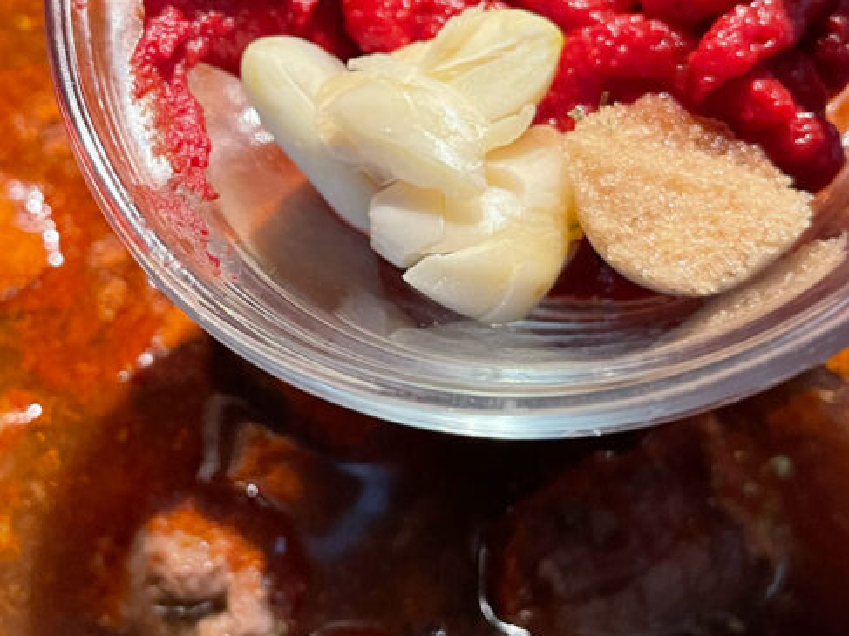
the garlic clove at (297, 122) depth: 18.0 cm
